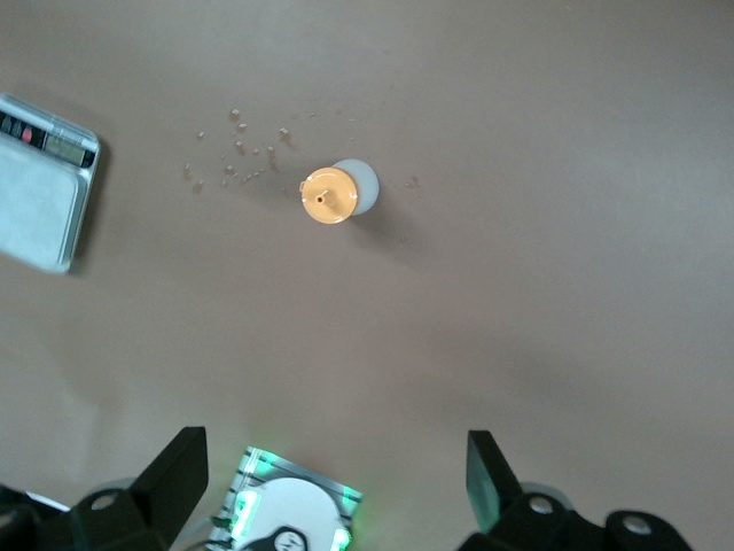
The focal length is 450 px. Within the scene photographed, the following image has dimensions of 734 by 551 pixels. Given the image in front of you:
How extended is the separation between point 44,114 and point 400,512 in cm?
75.9

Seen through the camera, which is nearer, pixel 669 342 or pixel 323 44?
pixel 323 44

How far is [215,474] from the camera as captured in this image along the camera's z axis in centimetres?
70.8

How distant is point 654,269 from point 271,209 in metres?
0.51

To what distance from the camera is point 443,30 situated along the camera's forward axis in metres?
0.52

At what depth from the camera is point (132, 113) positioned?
0.58 meters

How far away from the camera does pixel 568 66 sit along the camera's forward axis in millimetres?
518

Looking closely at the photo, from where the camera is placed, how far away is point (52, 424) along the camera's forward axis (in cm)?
71.1

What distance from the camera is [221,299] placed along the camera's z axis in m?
0.63

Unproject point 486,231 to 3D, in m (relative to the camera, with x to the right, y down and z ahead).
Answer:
(0.151, -0.060, 0.574)

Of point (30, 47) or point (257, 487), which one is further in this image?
point (257, 487)

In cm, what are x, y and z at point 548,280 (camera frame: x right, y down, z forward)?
(23.5, 0.4, 58.3)

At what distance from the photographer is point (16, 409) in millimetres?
710

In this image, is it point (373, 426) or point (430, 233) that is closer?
point (430, 233)

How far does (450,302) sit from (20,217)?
58.9cm

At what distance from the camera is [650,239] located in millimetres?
558

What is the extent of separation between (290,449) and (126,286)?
345 mm

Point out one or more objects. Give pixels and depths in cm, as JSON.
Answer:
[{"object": "scale", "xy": [41, 184], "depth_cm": 57.5}]
